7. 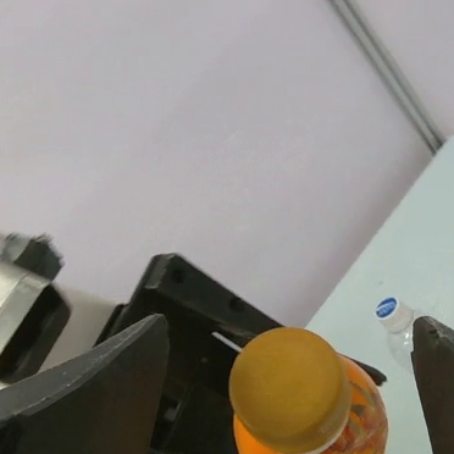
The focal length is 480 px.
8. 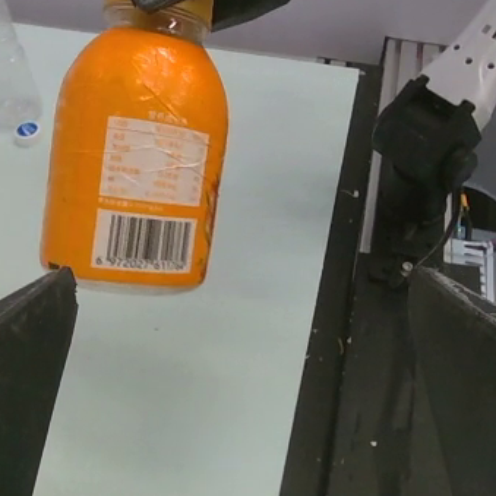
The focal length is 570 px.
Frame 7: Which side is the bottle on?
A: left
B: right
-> B
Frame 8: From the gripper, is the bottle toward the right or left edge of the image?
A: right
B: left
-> B
